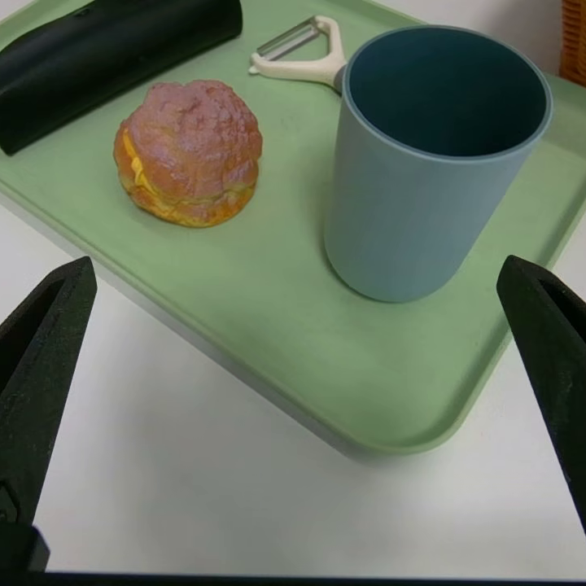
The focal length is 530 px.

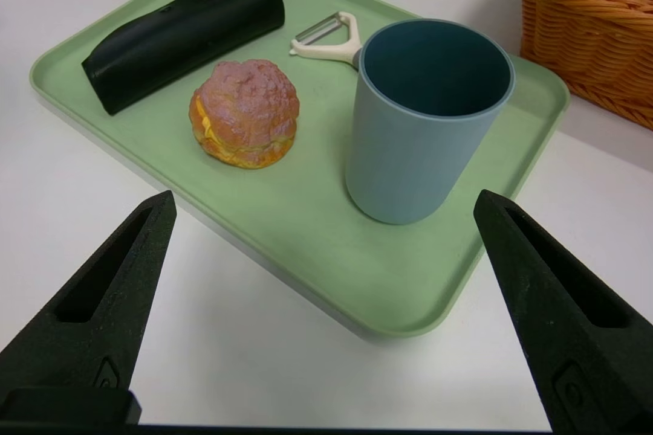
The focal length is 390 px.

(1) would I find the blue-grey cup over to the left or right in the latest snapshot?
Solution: right
